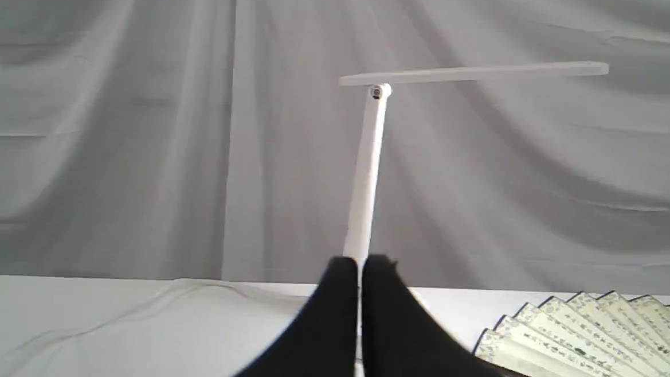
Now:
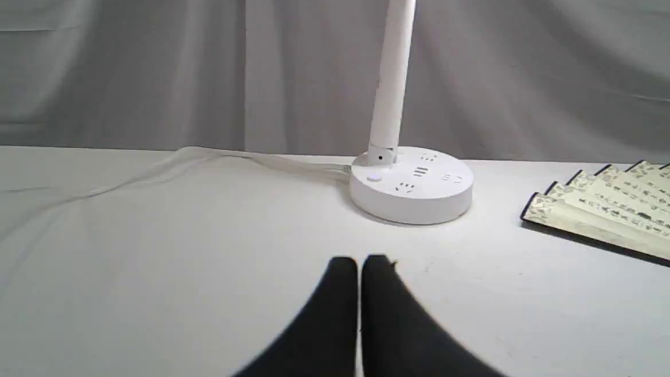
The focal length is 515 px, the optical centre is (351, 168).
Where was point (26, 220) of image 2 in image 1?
[25, 360]
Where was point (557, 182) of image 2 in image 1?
[505, 316]
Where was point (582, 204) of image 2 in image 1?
[526, 340]
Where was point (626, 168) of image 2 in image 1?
[567, 299]
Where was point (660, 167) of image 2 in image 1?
[597, 298]
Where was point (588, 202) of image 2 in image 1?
[532, 338]
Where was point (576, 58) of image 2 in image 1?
[533, 168]
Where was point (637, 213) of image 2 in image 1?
[574, 349]
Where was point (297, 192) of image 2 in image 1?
[273, 326]
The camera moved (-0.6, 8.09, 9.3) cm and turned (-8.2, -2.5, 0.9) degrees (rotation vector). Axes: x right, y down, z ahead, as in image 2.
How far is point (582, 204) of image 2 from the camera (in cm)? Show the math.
Same point in image 1: (526, 340)
Lens distortion: small
With the camera's turn undone = (526, 340) rotated by (8.2, 2.5, -0.9) degrees = (547, 260)
Shift in y = 260 - 204 = 56 px
Pixels from centre = 260 - 168 = 92 px
Depth = (focal length * move down - pixels from centre * move ahead) / shift = (515 * 8.09 - 92 * 9.3) / 56 = (4166.35 - 855.6) / 56 = 3310.75 / 56 = 59.1 cm
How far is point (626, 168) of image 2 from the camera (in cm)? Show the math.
Same point in image 1: (567, 299)
Lens distortion: small
With the camera's turn undone = (567, 299) rotated by (8.2, 2.5, -0.9) degrees = (590, 221)
Shift in y = 221 - 168 = 53 px
Pixels from centre = 221 - 168 = 53 px
Depth = (focal length * move down - pixels from centre * move ahead) / shift = (515 * 8.09 - 53 * 9.3) / 53 = (4166.35 - 492.9) / 53 = 3673.45 / 53 = 69.3 cm
